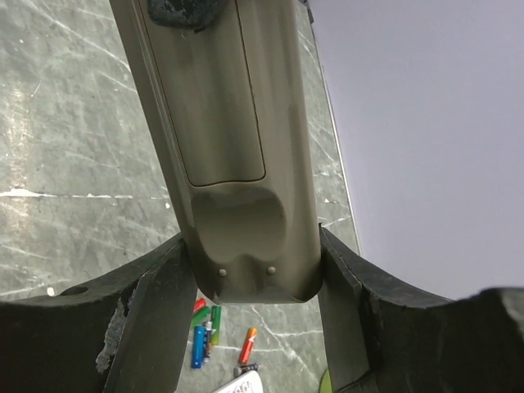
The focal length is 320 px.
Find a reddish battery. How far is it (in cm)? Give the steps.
Position in the image: (251, 333)
Endpoints: (242, 363), (254, 328)
Size in pixels = √((254 − 242)² + (363 − 328)²) = 37 px
True size ≈ 4.4 cm
Depth = focal length × true size ÷ size in pixels = 320 × 4.4 ÷ 37 = 38.1 cm
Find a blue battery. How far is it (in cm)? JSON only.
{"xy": [197, 358], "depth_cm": 6.7}
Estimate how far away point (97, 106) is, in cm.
34.2
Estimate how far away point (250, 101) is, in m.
0.085
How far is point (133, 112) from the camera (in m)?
0.372
